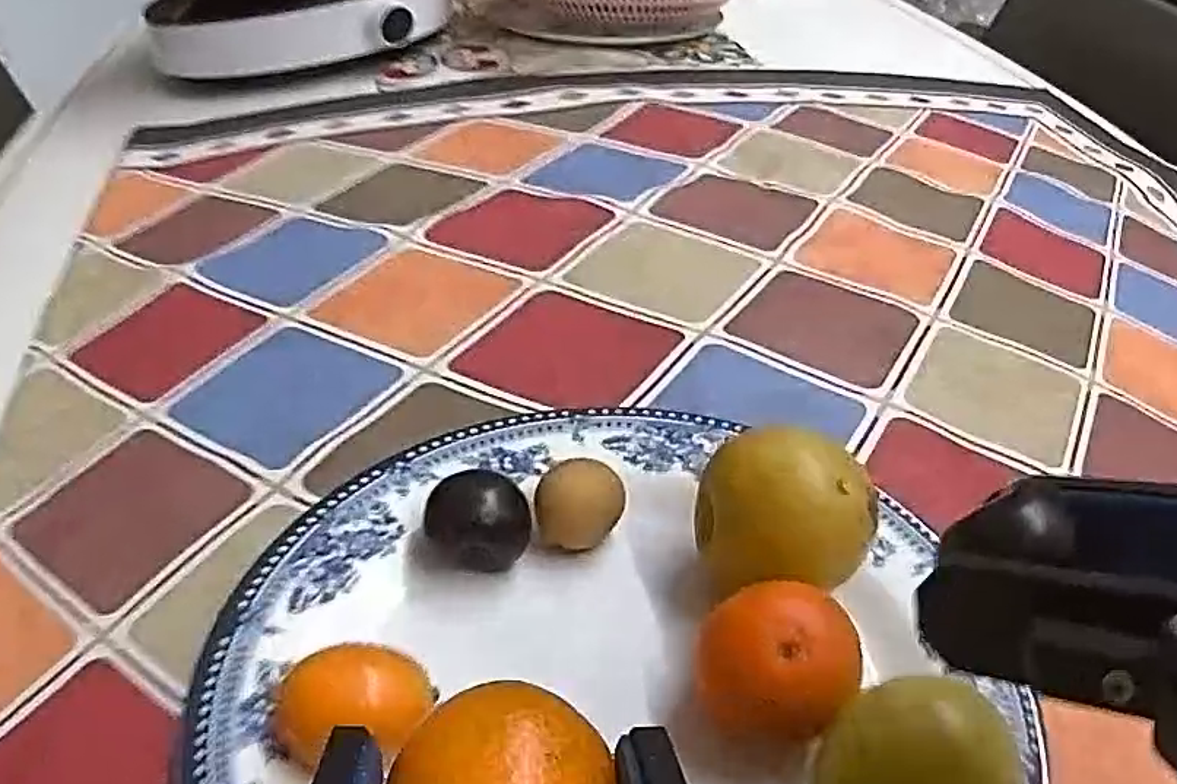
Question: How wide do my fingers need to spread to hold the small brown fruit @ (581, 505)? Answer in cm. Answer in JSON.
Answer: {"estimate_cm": 2.6}

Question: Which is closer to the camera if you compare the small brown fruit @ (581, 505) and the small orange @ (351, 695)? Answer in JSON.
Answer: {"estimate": "small orange"}

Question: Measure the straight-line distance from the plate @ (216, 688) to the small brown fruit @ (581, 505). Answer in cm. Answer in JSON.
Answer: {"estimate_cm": 11.0}

